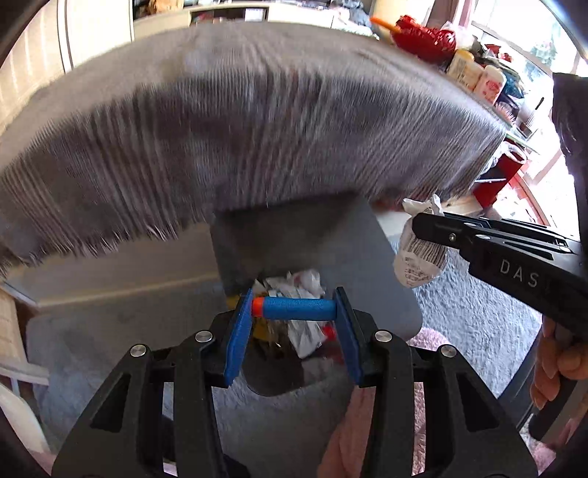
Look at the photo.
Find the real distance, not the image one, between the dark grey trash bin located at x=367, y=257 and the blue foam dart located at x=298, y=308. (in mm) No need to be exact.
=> around 149 mm
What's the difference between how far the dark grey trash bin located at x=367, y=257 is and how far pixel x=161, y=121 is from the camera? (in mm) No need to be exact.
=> around 124 mm
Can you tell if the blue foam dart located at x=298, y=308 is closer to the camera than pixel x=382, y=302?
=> yep
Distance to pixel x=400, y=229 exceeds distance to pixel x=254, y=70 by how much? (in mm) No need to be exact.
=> around 398 mm
